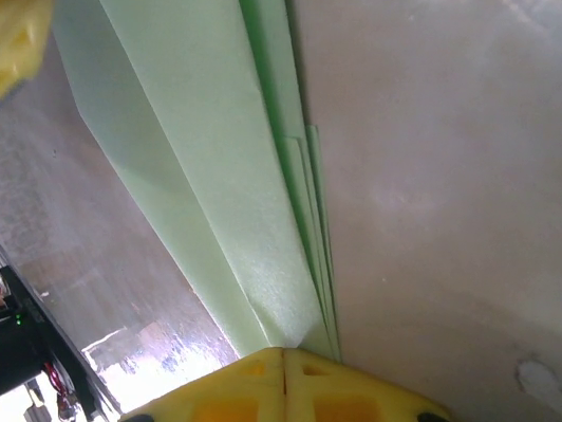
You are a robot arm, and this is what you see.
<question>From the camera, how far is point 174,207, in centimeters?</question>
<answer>10.8 cm</answer>
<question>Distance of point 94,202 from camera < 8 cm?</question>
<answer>No</answer>
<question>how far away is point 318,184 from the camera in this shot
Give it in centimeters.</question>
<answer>6.8 cm</answer>
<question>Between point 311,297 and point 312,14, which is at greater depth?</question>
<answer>Point 311,297</answer>
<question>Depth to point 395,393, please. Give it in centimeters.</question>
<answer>6.9 cm</answer>
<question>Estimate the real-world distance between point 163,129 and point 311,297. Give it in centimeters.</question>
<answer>5.0 cm</answer>
